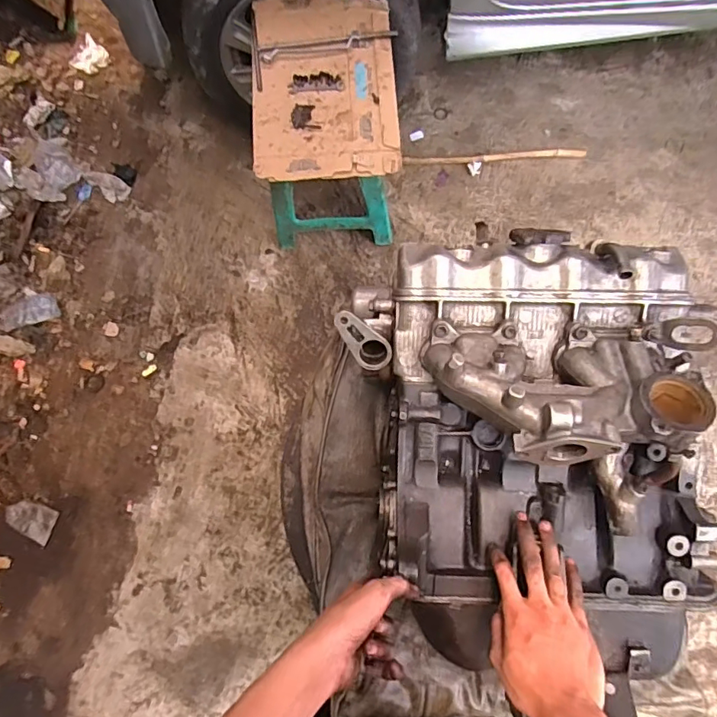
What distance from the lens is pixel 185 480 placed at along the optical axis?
4.181ft

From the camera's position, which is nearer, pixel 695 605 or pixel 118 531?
pixel 695 605

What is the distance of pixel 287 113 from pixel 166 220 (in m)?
0.596

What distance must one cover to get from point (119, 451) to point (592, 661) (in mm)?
1174

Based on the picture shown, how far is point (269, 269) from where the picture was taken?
56.67 inches

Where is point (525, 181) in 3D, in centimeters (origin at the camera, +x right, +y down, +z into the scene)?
(48.1, -51.0, 146.1)

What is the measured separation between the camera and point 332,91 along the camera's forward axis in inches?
40.24

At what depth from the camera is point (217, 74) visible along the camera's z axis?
1273 millimetres

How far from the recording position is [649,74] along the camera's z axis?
1.543m

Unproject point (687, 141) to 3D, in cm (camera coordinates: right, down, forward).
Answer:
(96.6, -63.7, 148.5)

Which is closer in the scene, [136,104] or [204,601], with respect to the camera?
[204,601]

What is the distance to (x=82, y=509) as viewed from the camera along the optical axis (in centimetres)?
125.1

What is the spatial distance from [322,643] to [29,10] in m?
1.882

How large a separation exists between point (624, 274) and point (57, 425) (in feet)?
4.315

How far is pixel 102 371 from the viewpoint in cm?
133.2

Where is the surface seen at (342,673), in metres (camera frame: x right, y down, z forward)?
(-0.013, 0.259, 0.416)

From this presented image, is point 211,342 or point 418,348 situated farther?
point 211,342

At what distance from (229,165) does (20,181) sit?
578 millimetres

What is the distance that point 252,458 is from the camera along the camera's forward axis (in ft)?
4.293

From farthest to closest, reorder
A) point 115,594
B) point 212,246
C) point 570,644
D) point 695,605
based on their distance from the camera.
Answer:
point 212,246, point 115,594, point 695,605, point 570,644

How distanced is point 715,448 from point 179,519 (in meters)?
1.349

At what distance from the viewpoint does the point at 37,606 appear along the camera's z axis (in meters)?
1.189

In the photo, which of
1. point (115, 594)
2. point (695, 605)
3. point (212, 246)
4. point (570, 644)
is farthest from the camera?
point (212, 246)
